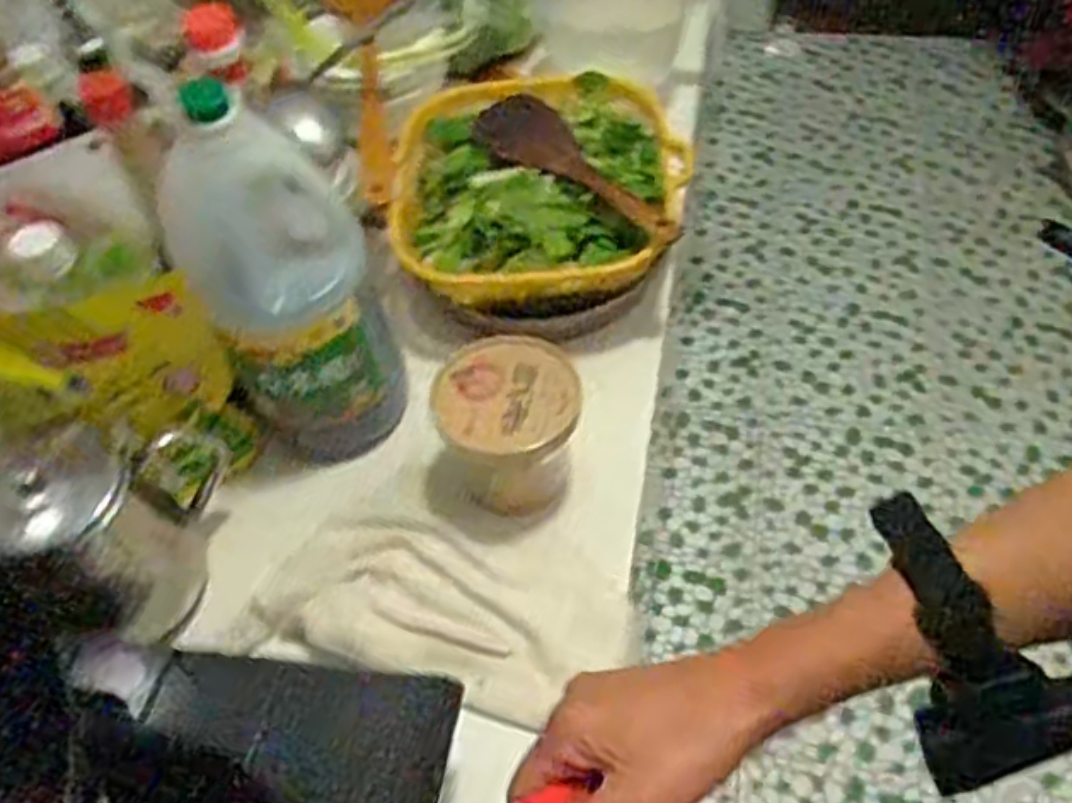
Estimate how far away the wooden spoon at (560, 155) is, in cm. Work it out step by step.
Opposite edges: (477, 117), (680, 226)
Real span across the view ~ 18.4 cm
Span in pixels = sqrt((680 - 477)**2 + (226 - 117)**2) = 230 px
Focal length ~ 960 px
Distance from the camera = focal length * real span / span in pixels = 960 * 18.4 / 230 = 76.8 cm
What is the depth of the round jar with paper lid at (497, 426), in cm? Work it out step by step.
Opposite edges: (508, 335), (508, 516)
Real span across the view ~ 12.8 cm
Span in pixels = 516 - 335 = 181 px
Distance from the camera = focal length * real span / span in pixels = 960 * 12.8 / 181 = 67.9 cm
